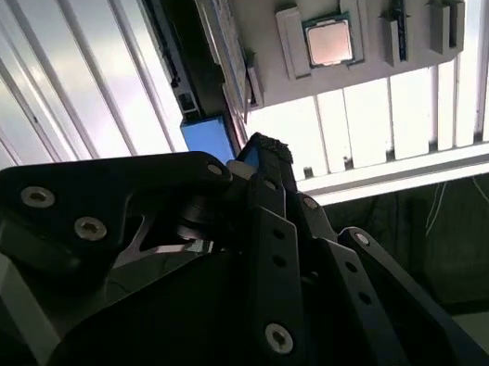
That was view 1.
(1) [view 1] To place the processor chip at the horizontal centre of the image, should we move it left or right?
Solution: Left
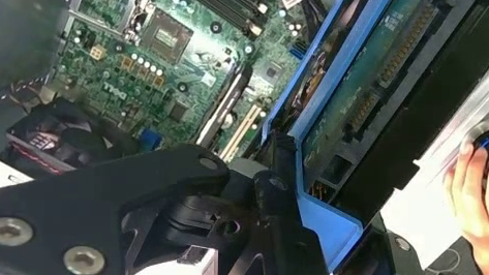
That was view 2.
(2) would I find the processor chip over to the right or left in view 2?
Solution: Left
